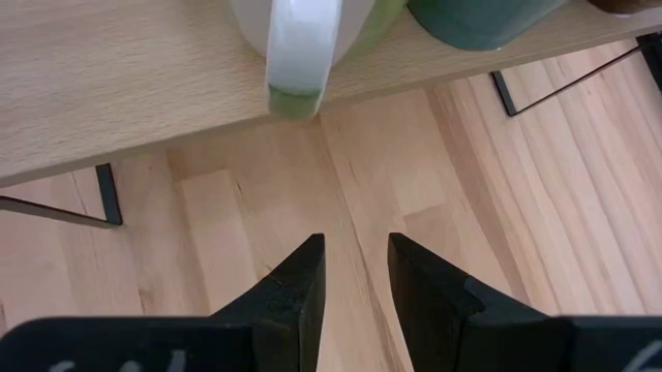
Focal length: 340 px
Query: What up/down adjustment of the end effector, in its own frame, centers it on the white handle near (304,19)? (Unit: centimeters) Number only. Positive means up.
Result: 6.5
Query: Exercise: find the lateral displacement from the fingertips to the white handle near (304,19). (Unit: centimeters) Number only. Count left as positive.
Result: 1.6
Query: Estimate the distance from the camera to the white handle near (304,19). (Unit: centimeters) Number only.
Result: 7.3
